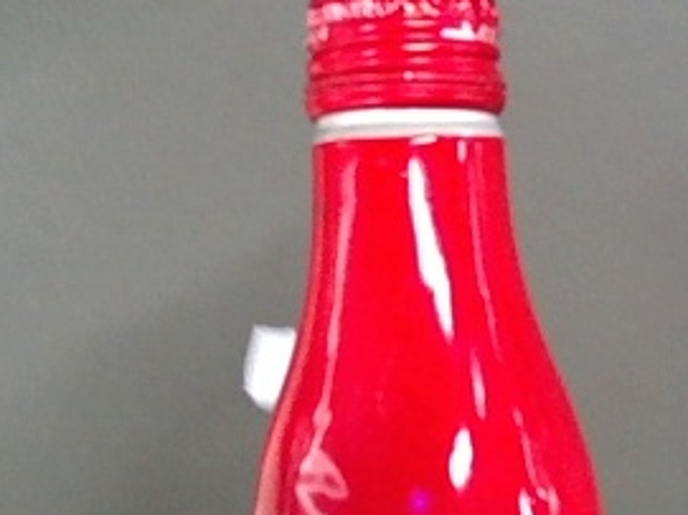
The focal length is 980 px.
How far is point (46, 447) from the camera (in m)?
0.375
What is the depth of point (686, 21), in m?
0.380
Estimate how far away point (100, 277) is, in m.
0.365
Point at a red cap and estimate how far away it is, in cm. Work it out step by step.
Location: (392, 36)
Opposite edges: (308, 46), (498, 38)
Size in pixels = √((498 - 308)² + (46 - 38)²) = 190 px
Actual size ≈ 2.6 cm
Depth = focal length × actual size / size in pixels = 980 × 2.6 / 190 = 13.4 cm
